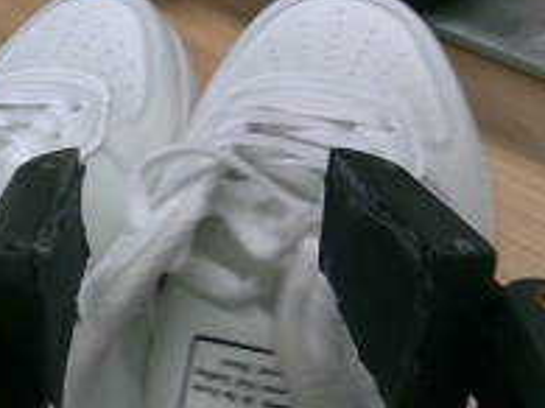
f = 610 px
1. How far does the camera sit from the spot at pixel (420,244), in inches? Answer in JSON.
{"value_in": 3.1}
2. Give me the difference in range between the spot at pixel (269,224) and the spot at pixel (32,300), the first being farther. Use inches. Answer in JSON.
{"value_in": 3.3}
3. In this picture, how far from the camera is the spot at pixel (370,188), in inches? Answer in JSON.
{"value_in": 3.6}
4. whats closer to the camera the spot at pixel (403,269) or the spot at pixel (272,264)
Answer in JSON.
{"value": "spot at pixel (403,269)"}
5. Depth estimate for the spot at pixel (275,127), please. Use inches. Answer in JSON.
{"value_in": 6.7}
